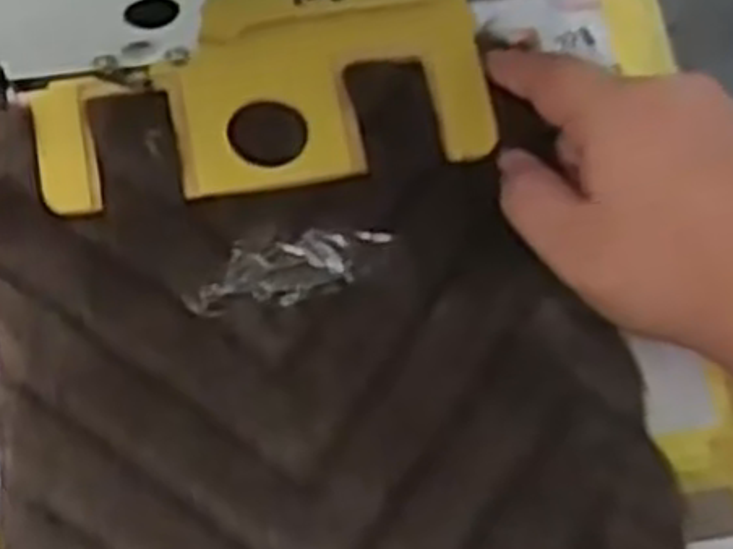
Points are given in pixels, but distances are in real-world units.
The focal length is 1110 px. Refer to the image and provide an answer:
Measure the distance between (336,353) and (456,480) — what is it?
0.210 feet

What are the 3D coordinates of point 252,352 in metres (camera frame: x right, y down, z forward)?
(-0.043, 0.029, 0.413)

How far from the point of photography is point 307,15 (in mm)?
470

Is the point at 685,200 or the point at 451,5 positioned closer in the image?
the point at 685,200

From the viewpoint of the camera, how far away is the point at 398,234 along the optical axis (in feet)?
1.44

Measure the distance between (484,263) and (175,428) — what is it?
0.440 ft

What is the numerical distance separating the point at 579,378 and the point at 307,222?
0.12m

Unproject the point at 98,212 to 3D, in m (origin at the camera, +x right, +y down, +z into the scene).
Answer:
(-0.104, -0.024, 0.425)

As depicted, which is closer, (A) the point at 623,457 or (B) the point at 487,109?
(A) the point at 623,457

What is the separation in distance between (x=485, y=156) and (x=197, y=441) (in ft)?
0.54

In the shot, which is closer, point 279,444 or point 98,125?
point 279,444

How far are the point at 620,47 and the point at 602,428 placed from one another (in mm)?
177

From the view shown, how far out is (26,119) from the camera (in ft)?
1.44

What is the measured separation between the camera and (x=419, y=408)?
41.2 cm

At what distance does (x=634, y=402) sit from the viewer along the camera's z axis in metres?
0.43

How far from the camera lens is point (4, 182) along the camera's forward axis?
0.43 meters

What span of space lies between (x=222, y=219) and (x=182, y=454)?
0.10 m

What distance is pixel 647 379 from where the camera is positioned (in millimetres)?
442

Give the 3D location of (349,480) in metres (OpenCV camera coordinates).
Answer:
(-0.006, 0.075, 0.398)

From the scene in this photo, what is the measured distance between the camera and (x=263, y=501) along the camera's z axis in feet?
1.28

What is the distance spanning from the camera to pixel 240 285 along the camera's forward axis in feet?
1.41
